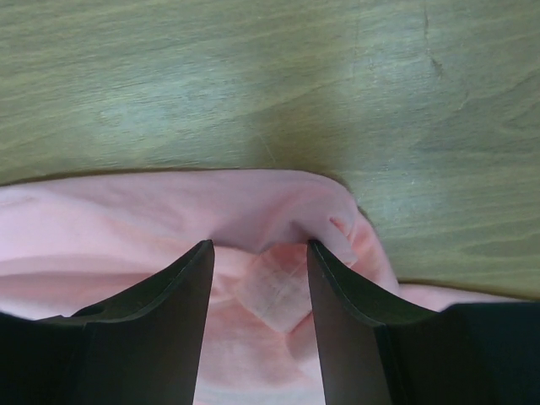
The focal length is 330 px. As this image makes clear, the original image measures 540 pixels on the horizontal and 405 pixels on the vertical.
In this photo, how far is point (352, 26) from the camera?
0.459ft

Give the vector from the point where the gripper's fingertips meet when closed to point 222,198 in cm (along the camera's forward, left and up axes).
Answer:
(2.2, 2.0, 2.3)

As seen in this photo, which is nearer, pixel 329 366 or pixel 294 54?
pixel 329 366

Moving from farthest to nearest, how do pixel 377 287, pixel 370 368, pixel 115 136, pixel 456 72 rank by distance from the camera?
pixel 115 136 → pixel 456 72 → pixel 377 287 → pixel 370 368

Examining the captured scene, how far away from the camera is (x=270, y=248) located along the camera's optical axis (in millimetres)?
167

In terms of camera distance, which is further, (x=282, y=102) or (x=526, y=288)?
(x=526, y=288)

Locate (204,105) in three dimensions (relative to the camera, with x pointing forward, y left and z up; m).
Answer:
(0.158, 0.032, 0.047)

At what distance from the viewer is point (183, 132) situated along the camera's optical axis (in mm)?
164

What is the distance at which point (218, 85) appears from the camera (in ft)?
0.506

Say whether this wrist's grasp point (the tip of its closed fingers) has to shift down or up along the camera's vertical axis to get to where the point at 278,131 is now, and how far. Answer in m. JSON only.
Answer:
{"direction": "up", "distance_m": 0.055}

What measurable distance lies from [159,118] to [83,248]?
8.9 centimetres

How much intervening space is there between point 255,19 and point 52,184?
0.136 meters

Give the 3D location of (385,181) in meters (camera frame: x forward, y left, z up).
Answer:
(0.163, -0.056, 0.011)

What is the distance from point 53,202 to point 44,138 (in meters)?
0.034

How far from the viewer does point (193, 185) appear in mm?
172

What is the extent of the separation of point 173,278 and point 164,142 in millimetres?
90

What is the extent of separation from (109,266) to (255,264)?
0.088 metres

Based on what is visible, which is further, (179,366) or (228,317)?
(228,317)

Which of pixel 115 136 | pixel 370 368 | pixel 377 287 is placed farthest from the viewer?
pixel 115 136

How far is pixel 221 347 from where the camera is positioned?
19.0 cm

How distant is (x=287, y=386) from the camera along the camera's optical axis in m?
0.192

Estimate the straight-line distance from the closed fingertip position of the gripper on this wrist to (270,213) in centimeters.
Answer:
2.4

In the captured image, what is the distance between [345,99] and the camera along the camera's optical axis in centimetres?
15.1

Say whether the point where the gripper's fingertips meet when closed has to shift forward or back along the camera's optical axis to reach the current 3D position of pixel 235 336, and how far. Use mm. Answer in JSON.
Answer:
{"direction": "forward", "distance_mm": 39}

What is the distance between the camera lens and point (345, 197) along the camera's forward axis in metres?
0.163

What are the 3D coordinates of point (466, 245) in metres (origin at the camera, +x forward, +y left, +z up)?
(0.171, -0.101, -0.021)

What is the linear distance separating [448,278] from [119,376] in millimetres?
172
